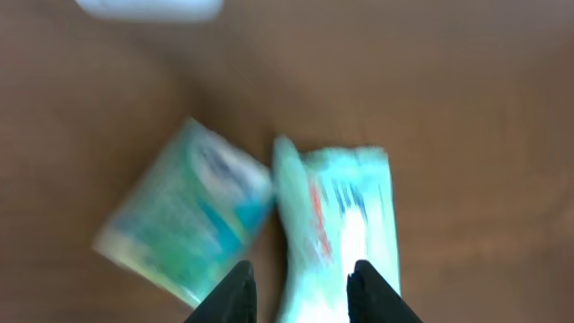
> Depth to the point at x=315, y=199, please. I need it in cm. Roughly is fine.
19 cm
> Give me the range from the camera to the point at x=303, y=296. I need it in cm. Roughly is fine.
18 cm
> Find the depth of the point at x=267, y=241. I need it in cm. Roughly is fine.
21 cm
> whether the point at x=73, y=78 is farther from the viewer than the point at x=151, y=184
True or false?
True
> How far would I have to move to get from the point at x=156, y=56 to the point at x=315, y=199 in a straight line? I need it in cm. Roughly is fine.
13 cm
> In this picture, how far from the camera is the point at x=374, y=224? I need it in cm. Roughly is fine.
20 cm
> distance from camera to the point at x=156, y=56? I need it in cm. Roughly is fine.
22 cm
